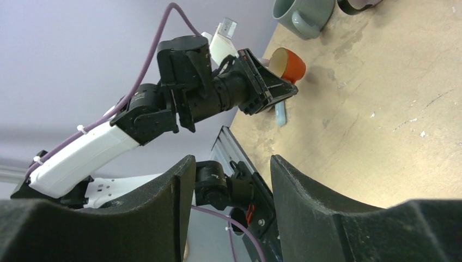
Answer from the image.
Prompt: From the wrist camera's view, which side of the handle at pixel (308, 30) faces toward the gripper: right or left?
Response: Left.

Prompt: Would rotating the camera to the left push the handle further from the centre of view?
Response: Yes.

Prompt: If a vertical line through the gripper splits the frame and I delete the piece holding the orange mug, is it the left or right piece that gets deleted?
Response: Right.

